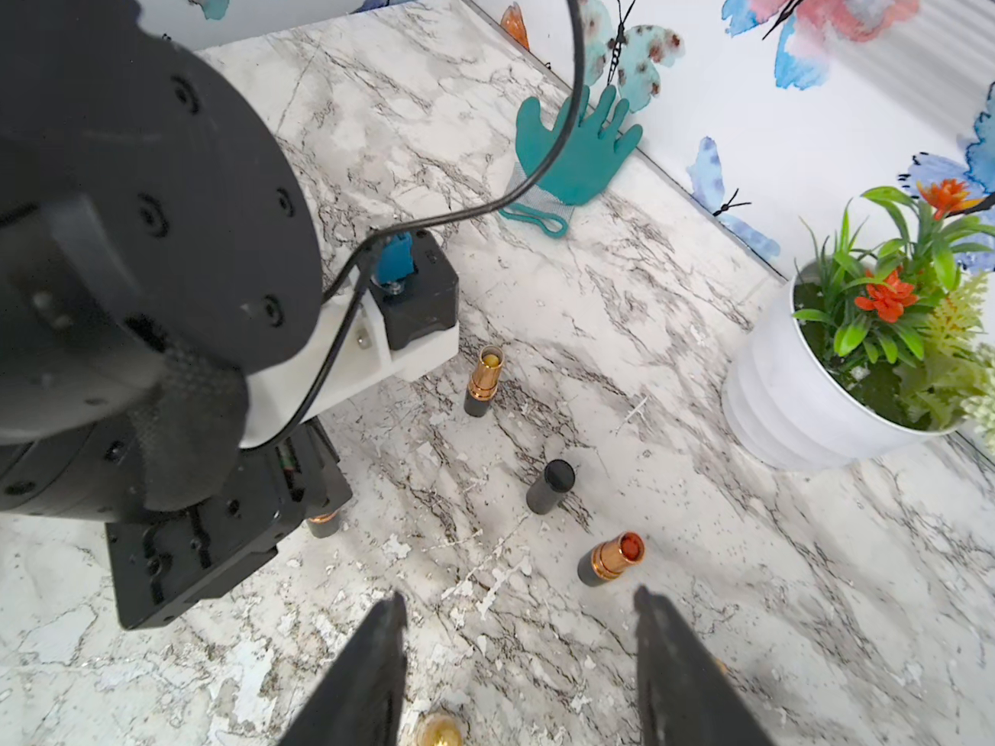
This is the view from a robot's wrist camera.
Measured left/right from the fingertips, the white flower pot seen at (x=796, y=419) sits 0.186 m to the right.
Along the tool axis, the white flower pot sits beyond the tool tip by 0.217 m.
